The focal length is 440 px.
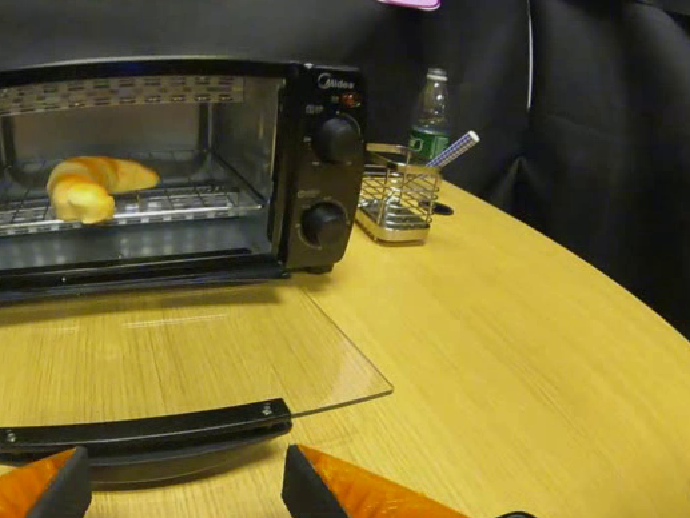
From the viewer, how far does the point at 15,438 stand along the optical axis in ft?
0.370

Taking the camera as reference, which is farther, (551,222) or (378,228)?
(551,222)

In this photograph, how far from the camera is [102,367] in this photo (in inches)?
8.29

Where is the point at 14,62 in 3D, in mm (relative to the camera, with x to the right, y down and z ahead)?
(-432, -337, 408)

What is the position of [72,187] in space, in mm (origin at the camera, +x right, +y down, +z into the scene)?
(-163, -53, 219)

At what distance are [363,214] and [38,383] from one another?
346 mm

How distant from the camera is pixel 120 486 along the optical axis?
145mm

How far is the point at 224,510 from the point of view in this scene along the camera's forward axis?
0.507 feet

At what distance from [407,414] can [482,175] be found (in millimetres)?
828

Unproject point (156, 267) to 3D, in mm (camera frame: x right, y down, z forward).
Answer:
(-130, 6, 275)

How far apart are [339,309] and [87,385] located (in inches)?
7.32

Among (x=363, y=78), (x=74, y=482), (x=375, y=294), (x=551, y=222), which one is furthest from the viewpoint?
(x=551, y=222)

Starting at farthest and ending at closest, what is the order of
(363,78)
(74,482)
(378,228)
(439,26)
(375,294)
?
(439,26)
(378,228)
(375,294)
(363,78)
(74,482)

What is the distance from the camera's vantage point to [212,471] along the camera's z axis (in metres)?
0.171

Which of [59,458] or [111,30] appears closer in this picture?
[59,458]

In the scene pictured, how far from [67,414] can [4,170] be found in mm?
317

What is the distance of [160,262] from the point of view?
10.90 inches

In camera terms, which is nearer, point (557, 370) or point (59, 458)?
point (59, 458)

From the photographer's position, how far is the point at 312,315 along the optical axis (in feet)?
0.993

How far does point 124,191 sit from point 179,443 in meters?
0.222

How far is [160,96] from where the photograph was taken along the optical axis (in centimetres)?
23.5

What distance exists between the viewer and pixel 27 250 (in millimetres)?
239

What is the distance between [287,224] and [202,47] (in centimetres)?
46.2
